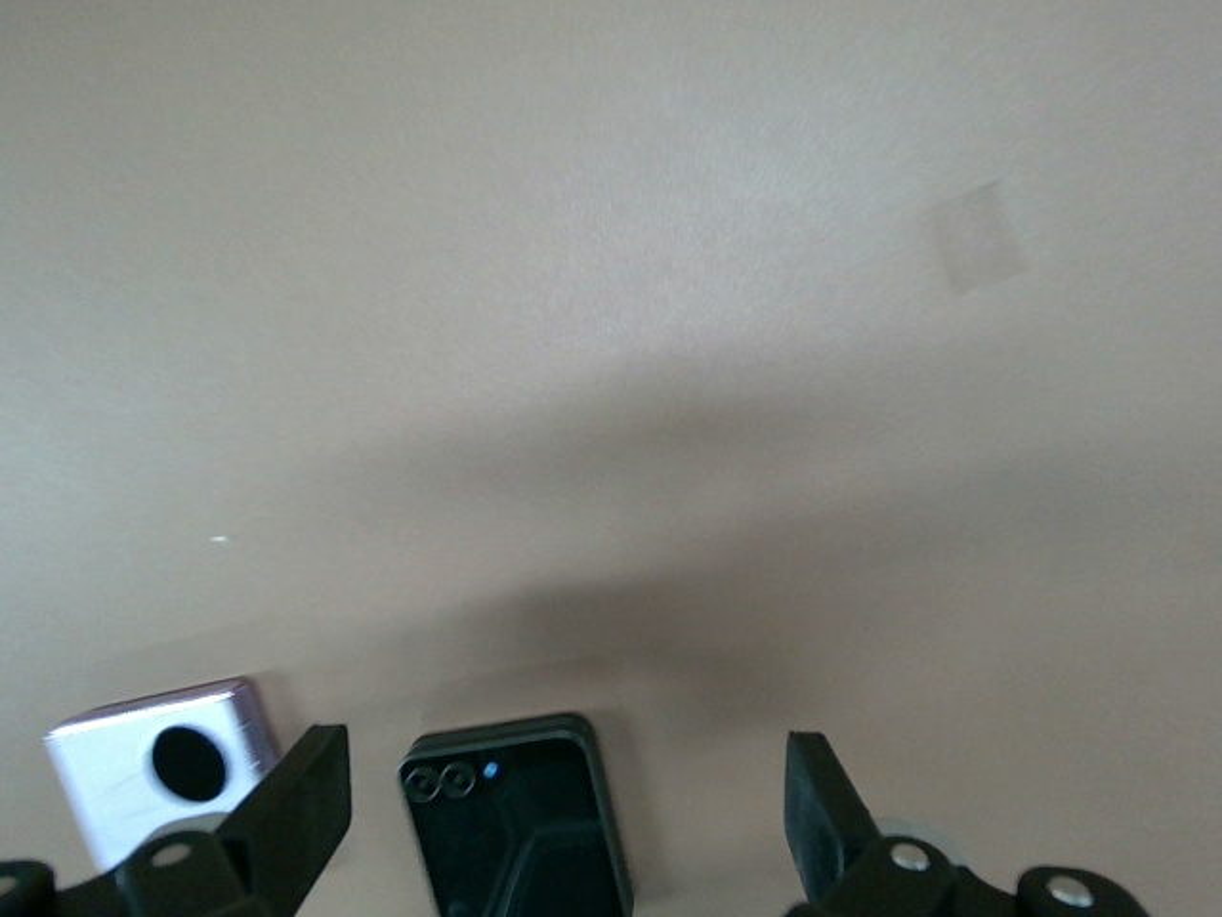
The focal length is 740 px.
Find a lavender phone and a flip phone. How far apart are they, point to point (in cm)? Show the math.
Lavender phone: at (165, 767), depth ≈ 27.1 cm
Flip phone: at (516, 818), depth ≈ 26.5 cm
Offset across the image ≈ 13.2 cm
Depth offset = 27.1 - 26.5 = 0.6 cm
Distance = sqrt(offset across the image^2 + depth offset^2) = sqrt(13.2^2 + 0.6^2) = 13.2 cm
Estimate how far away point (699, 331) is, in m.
0.243
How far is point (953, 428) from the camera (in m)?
0.242
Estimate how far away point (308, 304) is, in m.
0.252
